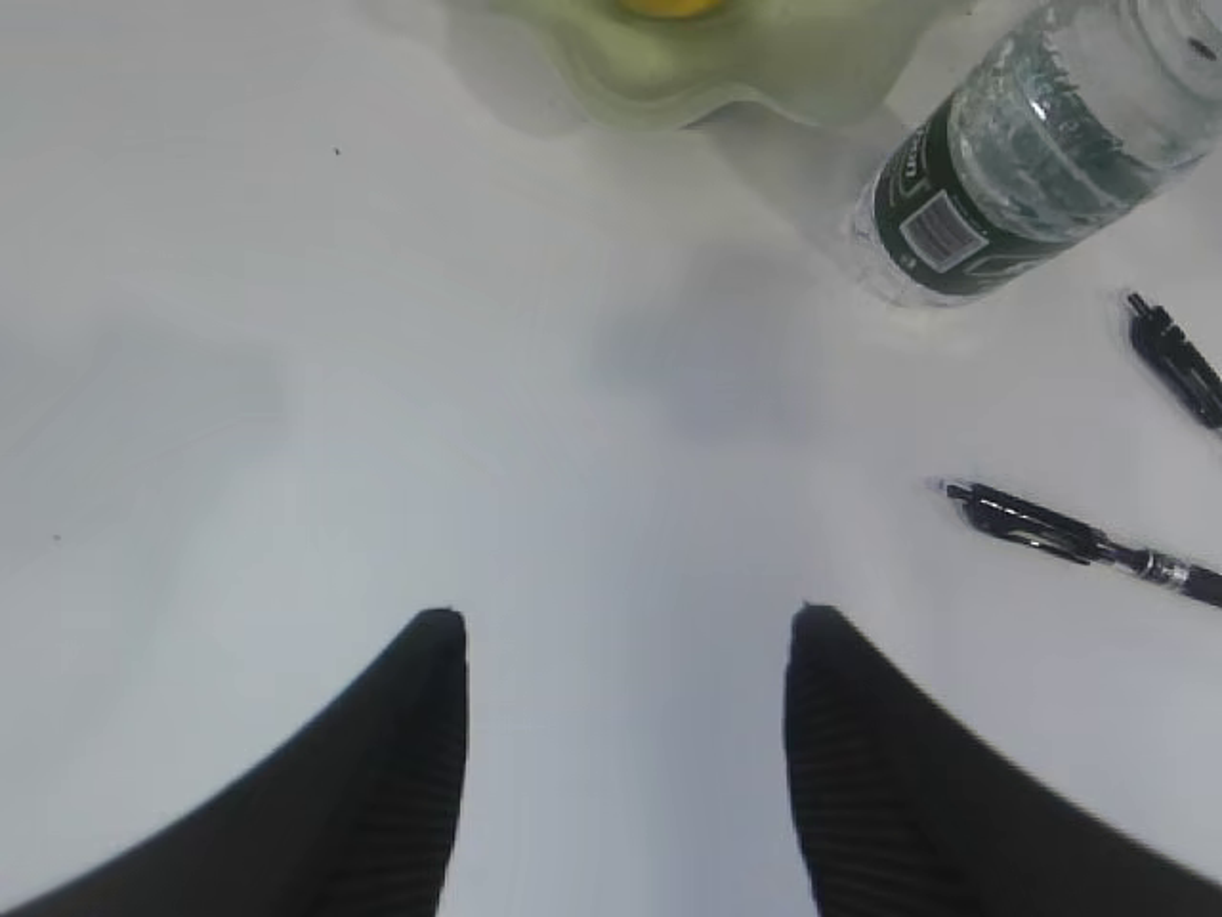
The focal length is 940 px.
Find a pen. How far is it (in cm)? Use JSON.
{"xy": [990, 511], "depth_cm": 33.8}
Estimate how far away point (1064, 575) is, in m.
0.343
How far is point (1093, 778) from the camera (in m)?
0.332
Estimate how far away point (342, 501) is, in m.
0.316
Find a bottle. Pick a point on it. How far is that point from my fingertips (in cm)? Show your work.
Where the fingertips would meet: pixel (628, 674), depth ≈ 12.0 cm
Bottle: pixel (1089, 109), depth ≈ 22.9 cm
Forward = object depth − fingertip depth = 22.9 − 12.0 = 10.9 cm
Right of the fingertips ≈ 11.3 cm
Down from the fingertips ≈ -10.8 cm
Distance = √(forward² + right² + down²) = √(10.9² + 11.3² + (-10.8)²) = 19.1 cm
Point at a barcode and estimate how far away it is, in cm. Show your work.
Position in the image: (944, 239)
Edges: (919, 210), (963, 261)
Span in pixels = √((963 − 919)² + (261 − 210)²) = 67 px
Physical span ≈ 2.1 cm
Distance = focal length × physical span ÷ span in pixels = 940 × 2.1 ÷ 67 = 29.5 cm
